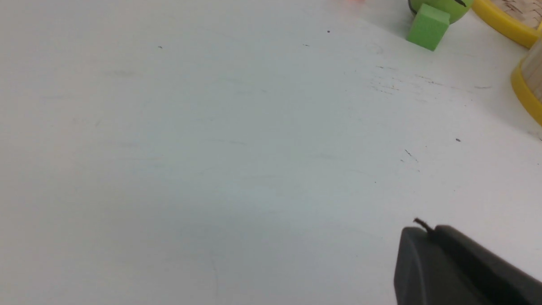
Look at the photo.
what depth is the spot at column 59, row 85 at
28.7 centimetres
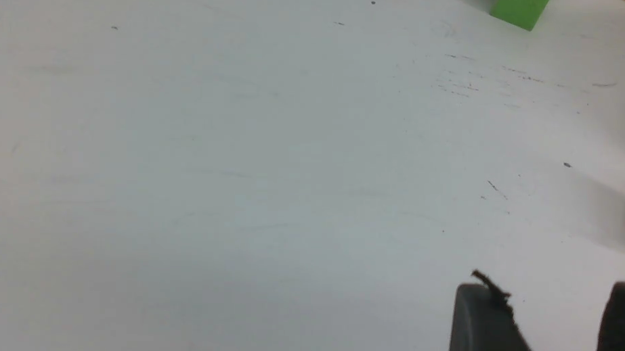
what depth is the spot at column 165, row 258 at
24.5 centimetres
